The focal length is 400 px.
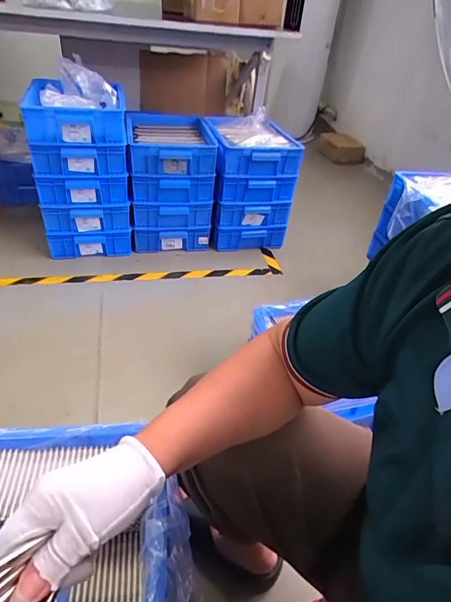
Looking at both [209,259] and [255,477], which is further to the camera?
[209,259]

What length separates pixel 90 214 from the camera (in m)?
1.347

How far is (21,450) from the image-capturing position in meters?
0.567

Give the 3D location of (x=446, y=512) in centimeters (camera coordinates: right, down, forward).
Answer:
(11.3, 10.8, 20.3)

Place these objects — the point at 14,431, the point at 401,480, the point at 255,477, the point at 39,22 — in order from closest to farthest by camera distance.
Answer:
the point at 401,480
the point at 255,477
the point at 14,431
the point at 39,22

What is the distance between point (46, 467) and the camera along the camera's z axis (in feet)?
1.833

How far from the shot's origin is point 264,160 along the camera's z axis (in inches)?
54.47

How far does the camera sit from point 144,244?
4.841 ft

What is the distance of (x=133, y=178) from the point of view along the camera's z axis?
131.5 centimetres

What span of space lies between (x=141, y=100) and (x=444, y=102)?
57.01 inches

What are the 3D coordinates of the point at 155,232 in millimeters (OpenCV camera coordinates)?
(-257, -251, 1462)

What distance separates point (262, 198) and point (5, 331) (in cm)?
100.2

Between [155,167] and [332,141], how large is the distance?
154.2cm

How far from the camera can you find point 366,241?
8.118ft

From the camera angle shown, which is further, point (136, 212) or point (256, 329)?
point (136, 212)

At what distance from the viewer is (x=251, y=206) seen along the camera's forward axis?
147.6 centimetres

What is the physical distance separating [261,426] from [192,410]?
0.087 m

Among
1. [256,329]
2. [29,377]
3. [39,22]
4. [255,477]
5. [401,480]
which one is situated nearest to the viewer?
[401,480]

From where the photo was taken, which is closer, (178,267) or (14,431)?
(14,431)

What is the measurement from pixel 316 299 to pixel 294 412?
0.125 meters

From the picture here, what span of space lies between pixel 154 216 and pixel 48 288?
1.429 ft

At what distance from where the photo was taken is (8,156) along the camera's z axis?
1544 millimetres

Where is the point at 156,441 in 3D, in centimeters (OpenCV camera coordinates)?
(-5.6, 11.3, 32.2)
